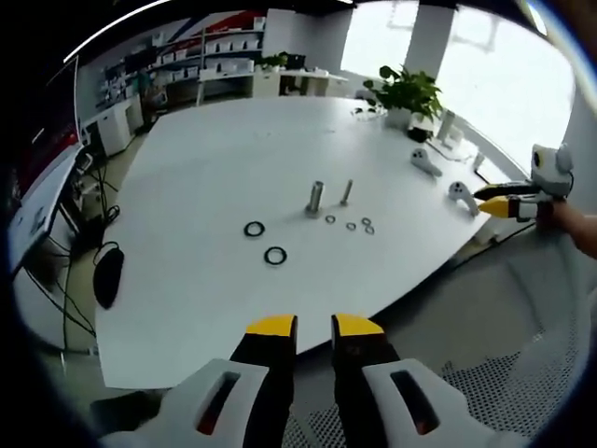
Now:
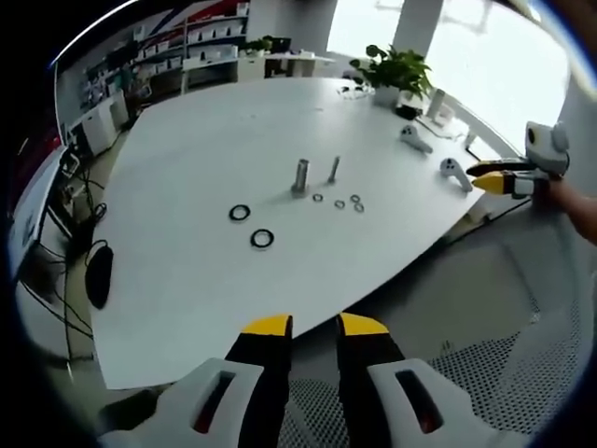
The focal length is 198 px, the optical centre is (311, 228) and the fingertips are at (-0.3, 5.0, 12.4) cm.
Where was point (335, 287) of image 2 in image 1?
[343, 304]
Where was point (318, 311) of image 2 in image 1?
[326, 328]
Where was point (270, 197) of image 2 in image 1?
[284, 216]
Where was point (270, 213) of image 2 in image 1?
[284, 231]
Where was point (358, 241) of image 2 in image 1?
[368, 262]
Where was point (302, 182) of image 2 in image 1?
[316, 203]
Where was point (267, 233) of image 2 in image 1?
[281, 251]
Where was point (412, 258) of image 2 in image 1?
[420, 280]
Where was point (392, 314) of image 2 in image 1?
[397, 333]
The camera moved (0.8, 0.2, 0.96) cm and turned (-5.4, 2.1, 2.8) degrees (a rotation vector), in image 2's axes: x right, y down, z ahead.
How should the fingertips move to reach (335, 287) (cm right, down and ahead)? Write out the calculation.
In image 1: (343, 304)
Lens distortion: small
Corrected for the turn = (343, 304) rotated by (5.4, -2.1, -2.8) degrees = (338, 282)
Disparity in y = 282 − 287 = -5 px, too small to triangulate
Depth by eye ≈ 25.6 cm
Right of the camera ≈ 3.2 cm
Down from the camera ≈ 7.9 cm
Offset = (right, down, depth) − fingertips = (3.2, 7.9, 25.6) − (-0.3, 5.0, 12.4) = (3.5, 2.9, 13.2) cm
If I closed now, would that point be between the fingertips? no
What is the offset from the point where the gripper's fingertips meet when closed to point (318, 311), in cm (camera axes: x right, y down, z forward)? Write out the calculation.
In image 1: (326, 328)
Lens distortion: small
Corrected for the turn = (326, 328) rotated by (5.4, -2.1, -2.8) degrees = (322, 305)
Disparity in y = 305 − 311 = -6 px, too small to triangulate
Depth by eye ≈ 23.4 cm
Right of the camera ≈ 0.9 cm
Down from the camera ≈ 10.5 cm
Offset = (right, down, depth) − fingertips = (0.9, 10.5, 23.4) − (-0.3, 5.0, 12.4) = (1.2, 5.5, 11.0) cm
If I closed now, would that point be between the fingertips? no
